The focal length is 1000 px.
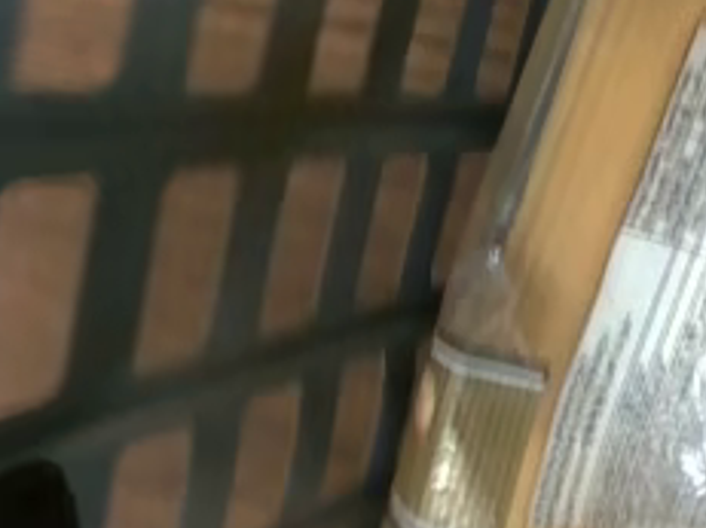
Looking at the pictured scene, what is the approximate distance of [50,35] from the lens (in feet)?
0.343

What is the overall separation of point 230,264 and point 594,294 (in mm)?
53

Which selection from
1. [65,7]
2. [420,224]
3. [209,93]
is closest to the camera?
[65,7]

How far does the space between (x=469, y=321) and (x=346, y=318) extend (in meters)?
0.022

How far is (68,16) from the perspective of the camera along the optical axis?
0.105m

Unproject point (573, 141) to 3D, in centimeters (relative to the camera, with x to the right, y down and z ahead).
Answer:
(3.3, -1.8, 14.6)

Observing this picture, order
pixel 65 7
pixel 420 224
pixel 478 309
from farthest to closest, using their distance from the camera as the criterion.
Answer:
pixel 420 224, pixel 478 309, pixel 65 7

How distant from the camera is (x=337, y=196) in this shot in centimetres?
15.2

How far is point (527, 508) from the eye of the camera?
156 millimetres

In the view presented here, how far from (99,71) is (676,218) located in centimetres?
8.1

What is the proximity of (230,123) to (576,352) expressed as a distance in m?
0.061

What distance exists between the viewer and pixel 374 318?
172 mm

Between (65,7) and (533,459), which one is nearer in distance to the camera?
(65,7)

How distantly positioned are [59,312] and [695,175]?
0.085m

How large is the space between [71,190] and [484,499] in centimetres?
7.9

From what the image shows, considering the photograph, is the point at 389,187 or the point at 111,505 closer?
the point at 111,505

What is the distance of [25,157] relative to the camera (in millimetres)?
108

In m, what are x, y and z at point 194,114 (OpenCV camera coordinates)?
(-0.018, -0.018, 0.123)

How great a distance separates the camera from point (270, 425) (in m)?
0.160

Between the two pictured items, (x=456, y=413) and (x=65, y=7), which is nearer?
(x=65, y=7)

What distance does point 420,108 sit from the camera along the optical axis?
160 mm

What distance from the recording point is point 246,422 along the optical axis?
154 millimetres

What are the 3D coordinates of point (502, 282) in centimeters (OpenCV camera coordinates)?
(2.3, 0.3, 15.2)
